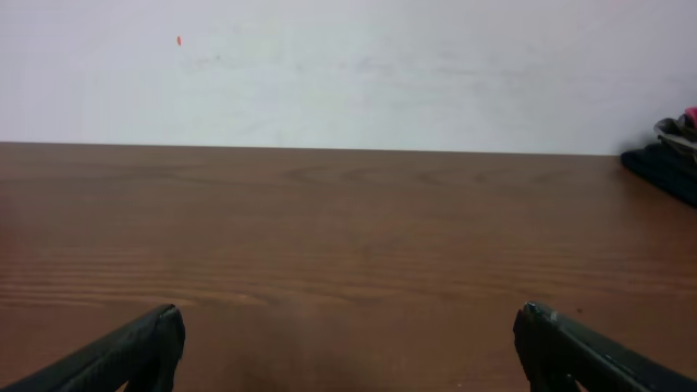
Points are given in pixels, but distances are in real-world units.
A straight line from the point at [512, 183] to the point at [231, 291] would be 43.7 centimeters long.
The point at [246, 357] is at a depth of 26.6 centimeters.
The point at [194, 305] is at a depth of 30.6 centimeters.
Measured from the camera, the point at [63, 168] is 50.1 centimeters away.
